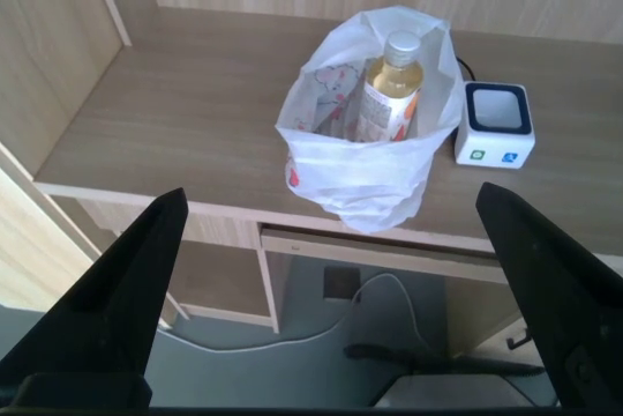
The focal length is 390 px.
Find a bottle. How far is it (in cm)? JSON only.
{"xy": [393, 79], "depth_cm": 45.1}
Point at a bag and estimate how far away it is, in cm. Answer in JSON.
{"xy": [362, 179], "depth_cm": 43.9}
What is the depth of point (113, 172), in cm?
55.3
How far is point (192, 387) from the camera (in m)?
1.06
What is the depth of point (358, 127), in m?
0.55
